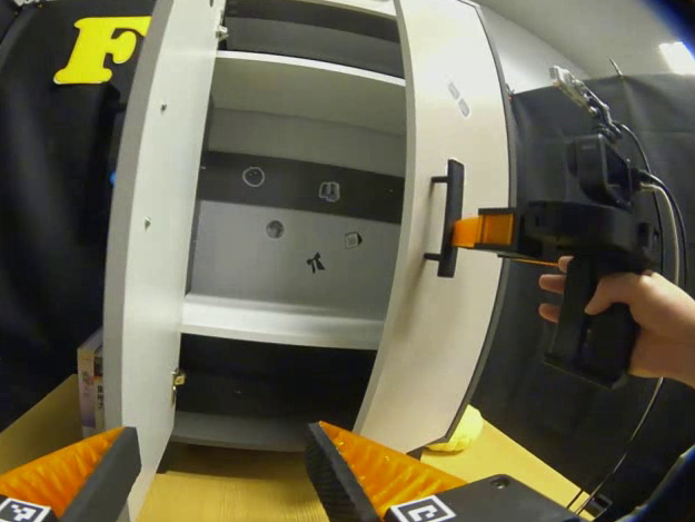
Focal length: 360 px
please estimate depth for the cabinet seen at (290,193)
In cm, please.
72.6 centimetres
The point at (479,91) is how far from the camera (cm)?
47.5 centimetres
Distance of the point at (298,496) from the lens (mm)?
475 millimetres
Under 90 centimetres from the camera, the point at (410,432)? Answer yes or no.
Yes
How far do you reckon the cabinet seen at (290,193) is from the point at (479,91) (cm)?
44.6 centimetres
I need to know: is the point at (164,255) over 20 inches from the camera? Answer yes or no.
No
